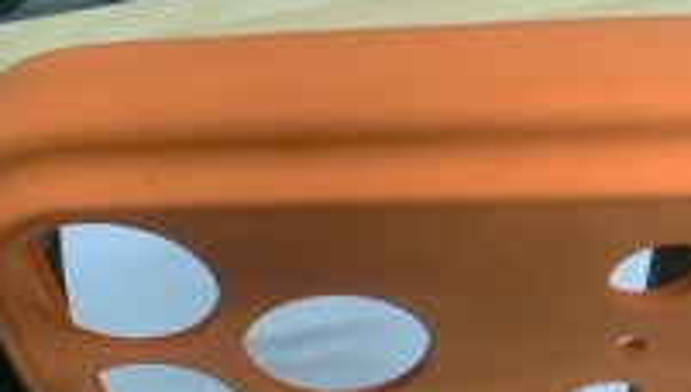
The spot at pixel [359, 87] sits 5.3 cm from the camera.
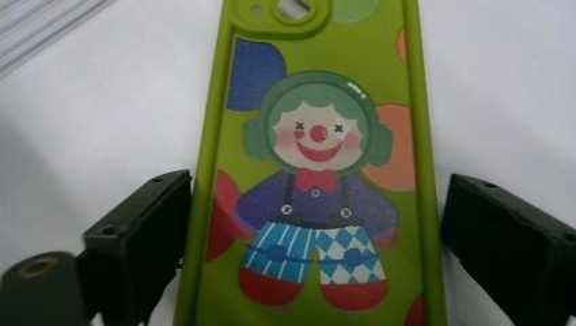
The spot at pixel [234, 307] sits 7.6 cm from the camera.
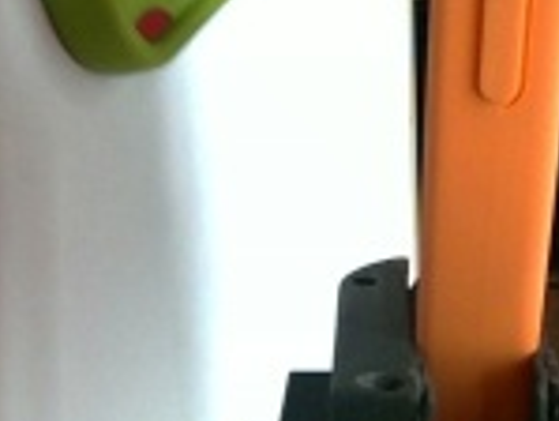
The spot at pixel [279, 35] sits 26.7 cm from the camera.
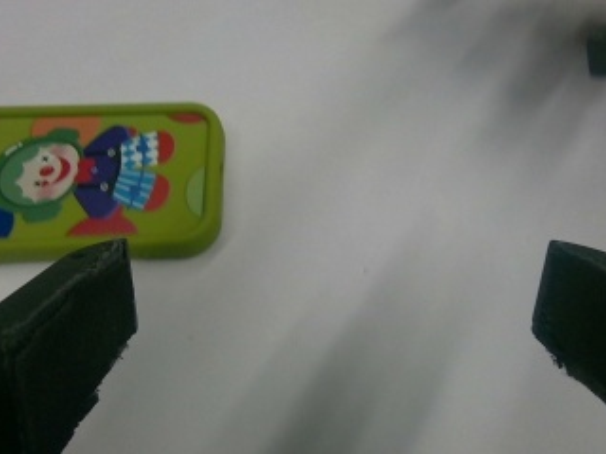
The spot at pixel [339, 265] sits 16.7 cm from the camera.
